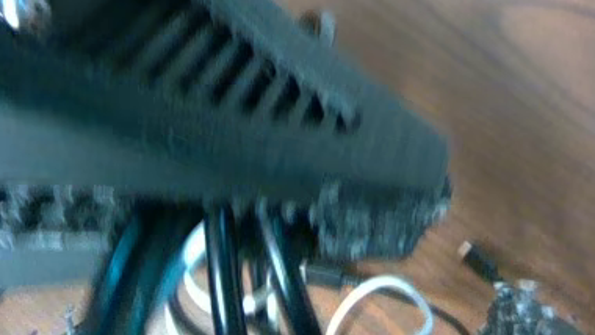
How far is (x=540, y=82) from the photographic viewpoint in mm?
322

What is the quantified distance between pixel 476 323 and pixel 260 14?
0.247 meters

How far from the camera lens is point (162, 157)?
61 millimetres

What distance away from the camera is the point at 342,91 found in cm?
8.0

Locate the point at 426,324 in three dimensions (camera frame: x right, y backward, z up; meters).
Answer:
(0.072, -0.280, -0.087)

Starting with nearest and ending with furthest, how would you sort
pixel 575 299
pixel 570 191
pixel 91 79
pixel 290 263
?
pixel 91 79, pixel 290 263, pixel 575 299, pixel 570 191

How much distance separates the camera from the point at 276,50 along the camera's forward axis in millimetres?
81

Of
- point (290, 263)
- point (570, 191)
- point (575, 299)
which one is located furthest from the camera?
point (570, 191)

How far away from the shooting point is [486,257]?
0.289 metres

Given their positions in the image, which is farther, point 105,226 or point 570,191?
point 570,191

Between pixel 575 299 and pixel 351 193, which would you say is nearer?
pixel 351 193

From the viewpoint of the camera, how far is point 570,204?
29.4 centimetres

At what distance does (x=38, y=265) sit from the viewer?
8.0 cm

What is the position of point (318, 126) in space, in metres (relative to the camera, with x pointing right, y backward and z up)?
(0.003, -0.079, 0.006)

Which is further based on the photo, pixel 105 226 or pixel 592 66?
pixel 592 66

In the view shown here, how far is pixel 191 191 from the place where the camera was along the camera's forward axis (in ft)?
0.215

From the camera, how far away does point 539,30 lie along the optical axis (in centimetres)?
33.4

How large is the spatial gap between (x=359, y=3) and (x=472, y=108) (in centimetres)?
10.8

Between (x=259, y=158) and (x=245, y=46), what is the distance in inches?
1.08

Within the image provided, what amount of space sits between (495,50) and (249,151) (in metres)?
0.310

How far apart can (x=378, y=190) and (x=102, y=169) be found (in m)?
0.036

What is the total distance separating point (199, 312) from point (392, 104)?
24.4 cm

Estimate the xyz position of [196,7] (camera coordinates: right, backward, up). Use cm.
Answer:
(-1.7, -8.6, 2.7)
